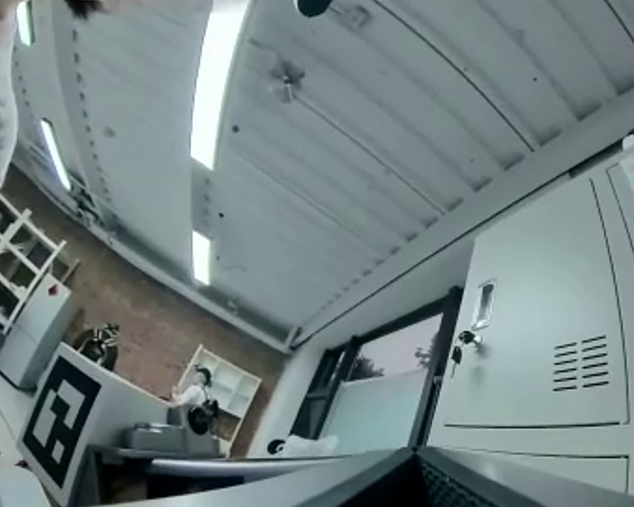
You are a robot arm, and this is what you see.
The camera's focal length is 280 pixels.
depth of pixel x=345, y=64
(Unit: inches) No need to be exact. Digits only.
59
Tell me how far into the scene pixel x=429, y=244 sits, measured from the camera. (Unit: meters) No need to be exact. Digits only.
1.91
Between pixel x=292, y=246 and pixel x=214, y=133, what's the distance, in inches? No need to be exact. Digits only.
55
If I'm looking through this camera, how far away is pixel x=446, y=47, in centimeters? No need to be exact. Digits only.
116
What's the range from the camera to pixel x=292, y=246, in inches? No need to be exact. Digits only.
116
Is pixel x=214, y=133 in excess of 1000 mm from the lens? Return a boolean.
True
